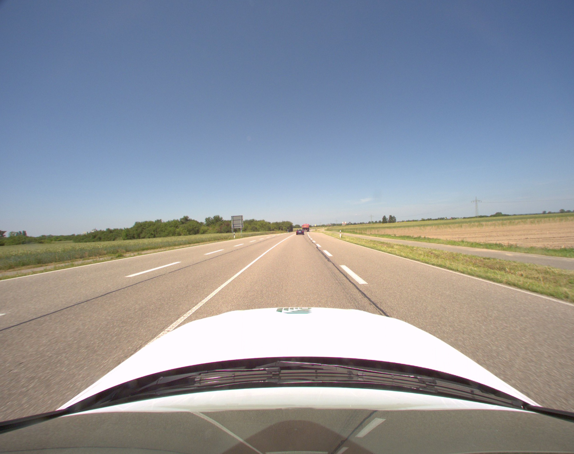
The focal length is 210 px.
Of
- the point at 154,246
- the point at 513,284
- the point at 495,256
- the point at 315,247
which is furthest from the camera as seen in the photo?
the point at 154,246

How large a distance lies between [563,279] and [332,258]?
731 centimetres

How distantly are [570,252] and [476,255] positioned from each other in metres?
3.99

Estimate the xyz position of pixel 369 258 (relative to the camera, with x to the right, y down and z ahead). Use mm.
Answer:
(3898, 1599, 10742)

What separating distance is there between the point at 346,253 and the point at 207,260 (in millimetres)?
7803

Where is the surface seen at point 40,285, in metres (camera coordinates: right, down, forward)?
(-7.17, 1.69, 6.14)

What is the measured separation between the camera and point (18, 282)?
666 centimetres

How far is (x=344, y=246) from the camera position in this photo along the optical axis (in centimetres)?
1782

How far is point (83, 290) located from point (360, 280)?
24.3 feet

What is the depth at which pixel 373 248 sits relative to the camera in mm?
15882

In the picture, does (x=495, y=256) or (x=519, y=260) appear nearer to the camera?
(x=519, y=260)

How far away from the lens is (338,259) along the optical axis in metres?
10.5

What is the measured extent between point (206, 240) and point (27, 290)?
38171mm

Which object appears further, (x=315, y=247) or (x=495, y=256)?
(x=315, y=247)

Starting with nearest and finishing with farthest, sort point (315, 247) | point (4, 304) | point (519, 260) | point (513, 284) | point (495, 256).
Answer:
point (4, 304)
point (513, 284)
point (519, 260)
point (495, 256)
point (315, 247)

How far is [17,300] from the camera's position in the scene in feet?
16.0

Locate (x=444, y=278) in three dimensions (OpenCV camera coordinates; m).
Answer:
(4.54, 1.54, 6.35)

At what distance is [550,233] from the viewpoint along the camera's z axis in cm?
2478

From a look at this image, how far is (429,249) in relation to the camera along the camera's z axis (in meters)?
13.4

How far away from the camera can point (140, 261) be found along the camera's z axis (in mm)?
10559

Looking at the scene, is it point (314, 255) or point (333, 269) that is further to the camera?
point (314, 255)

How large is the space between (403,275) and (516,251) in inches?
383

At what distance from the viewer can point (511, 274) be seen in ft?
23.8
